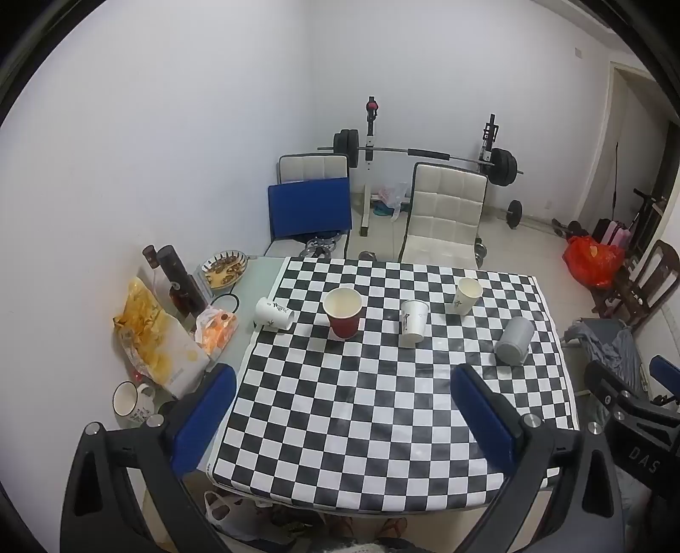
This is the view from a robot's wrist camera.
Of the spot at pixel (488, 205) and the spot at pixel (473, 220), is the latter farther from the camera? Return a boolean. Answer: false
Of the spot at pixel (363, 135) and the spot at pixel (293, 73), is the latter farther from the camera? Return a boolean. Answer: false
Of the spot at pixel (402, 356) and the spot at pixel (349, 141), is the latter farther from the camera? Return a boolean. Answer: true
How much distance separates the camera from the spot at pixel (527, 349)? Round it. Answer: 0.5 meters
How far apart are the spot at pixel (363, 135) and the spot at pixel (488, 205) in real space, point to point? Round it. Answer: 1.5 meters
